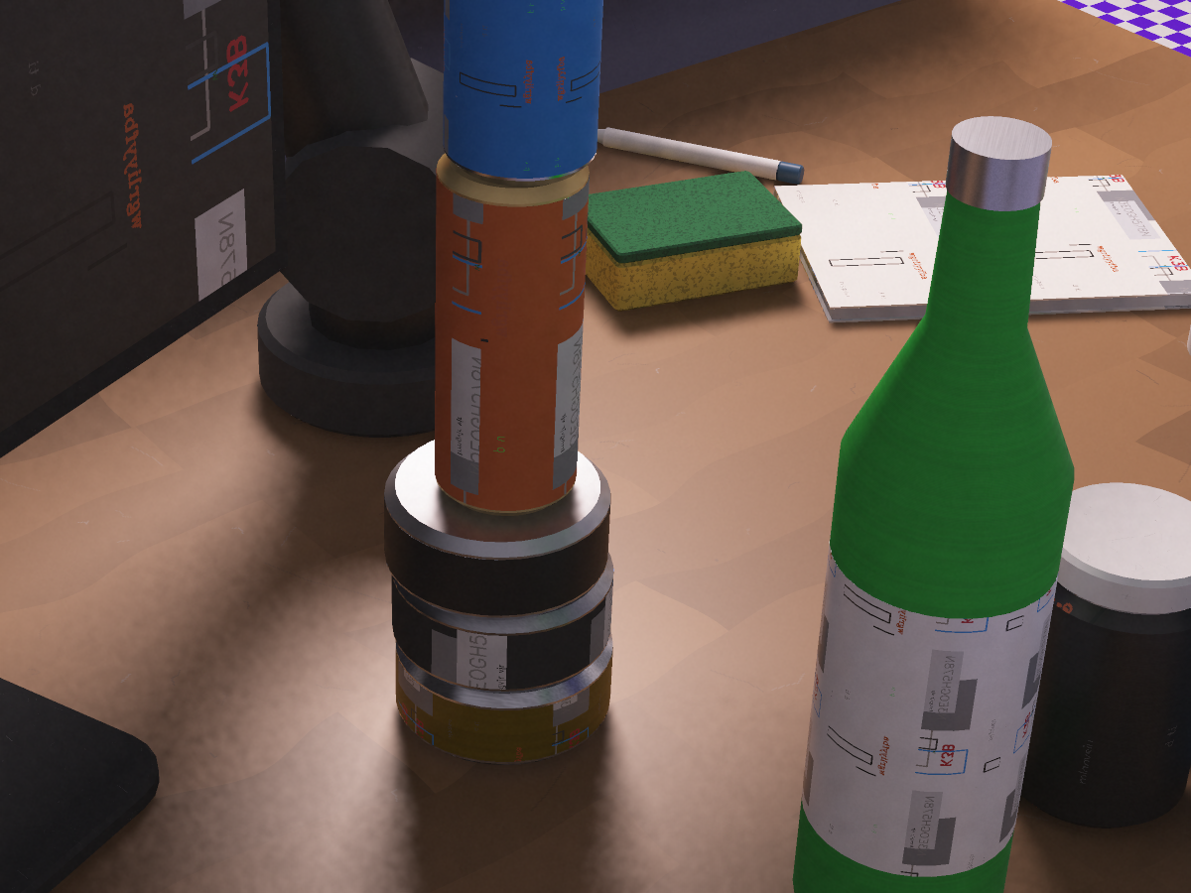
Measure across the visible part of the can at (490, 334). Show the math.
Physical size ≈ 5.2 cm
Edges: (436, 332), (582, 339)
Size in pixels = √((582 - 436)² + (339 - 332)²) = 146 px
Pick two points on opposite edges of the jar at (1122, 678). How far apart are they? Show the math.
Physical size ≈ 12.8 cm
Edges: (1097, 827), (1155, 488)
Size in pixels = √((1155 - 1097)² + (827 - 488)²) = 344 px
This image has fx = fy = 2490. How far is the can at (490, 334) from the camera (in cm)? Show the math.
Distance from the camera = focal length × physical size / size in pixels = 2490 × 5.2 / 146 = 88.7 cm
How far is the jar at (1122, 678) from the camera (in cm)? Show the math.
Distance from the camera = focal length × physical size / size in pixels = 2490 × 12.8 / 344 = 92.7 cm
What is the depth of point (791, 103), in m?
1.48
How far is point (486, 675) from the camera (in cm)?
92.7
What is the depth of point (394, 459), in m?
1.13
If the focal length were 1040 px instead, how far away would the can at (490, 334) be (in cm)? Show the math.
Distance from the camera = focal length × physical size / size in pixels = 1040 × 5.2 / 146 = 37.0 cm
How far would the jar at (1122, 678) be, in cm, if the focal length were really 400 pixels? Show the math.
Distance from the camera = focal length × physical size / size in pixels = 400 × 12.8 / 344 = 14.9 cm
